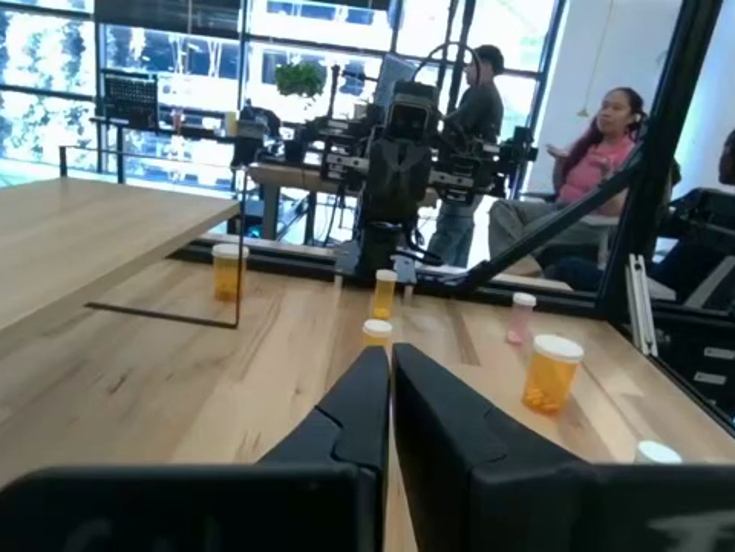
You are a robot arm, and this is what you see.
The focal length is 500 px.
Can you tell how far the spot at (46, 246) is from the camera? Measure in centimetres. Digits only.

29.7

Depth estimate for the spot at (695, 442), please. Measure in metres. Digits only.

0.480

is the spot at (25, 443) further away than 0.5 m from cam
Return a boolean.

False

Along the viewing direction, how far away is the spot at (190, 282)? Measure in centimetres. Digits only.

68.4

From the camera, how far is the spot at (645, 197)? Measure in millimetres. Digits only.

724

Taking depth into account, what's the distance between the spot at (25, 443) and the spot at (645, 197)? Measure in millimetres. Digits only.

783

